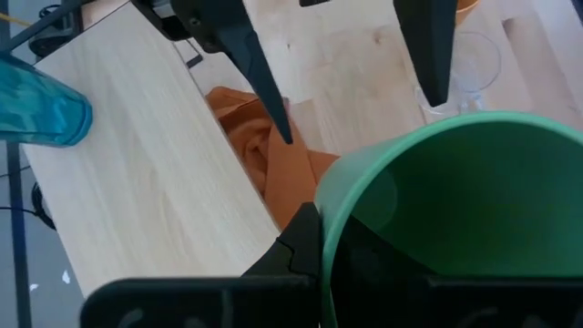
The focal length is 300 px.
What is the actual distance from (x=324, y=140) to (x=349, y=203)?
35.4cm

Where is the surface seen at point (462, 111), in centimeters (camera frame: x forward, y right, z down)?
(40.0, 23.0, -7.5)

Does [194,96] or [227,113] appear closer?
[194,96]

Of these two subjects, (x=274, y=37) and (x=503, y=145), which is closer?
(x=503, y=145)

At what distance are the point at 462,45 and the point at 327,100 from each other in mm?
206

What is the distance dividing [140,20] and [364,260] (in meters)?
0.360

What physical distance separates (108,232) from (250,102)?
0.227 meters

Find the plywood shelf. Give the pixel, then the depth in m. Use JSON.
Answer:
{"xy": [137, 164], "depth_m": 0.292}

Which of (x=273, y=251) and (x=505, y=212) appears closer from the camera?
(x=273, y=251)

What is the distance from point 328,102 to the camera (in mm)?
429

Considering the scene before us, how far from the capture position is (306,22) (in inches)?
17.90

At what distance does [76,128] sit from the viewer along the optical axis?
293 mm

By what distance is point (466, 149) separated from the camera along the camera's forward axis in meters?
0.110

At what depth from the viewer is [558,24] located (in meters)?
0.401

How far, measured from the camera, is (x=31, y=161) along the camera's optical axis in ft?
1.009

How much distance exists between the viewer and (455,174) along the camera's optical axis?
129 mm

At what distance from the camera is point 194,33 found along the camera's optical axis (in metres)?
0.148

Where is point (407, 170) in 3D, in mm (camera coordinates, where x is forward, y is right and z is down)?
(160, 62, 2)
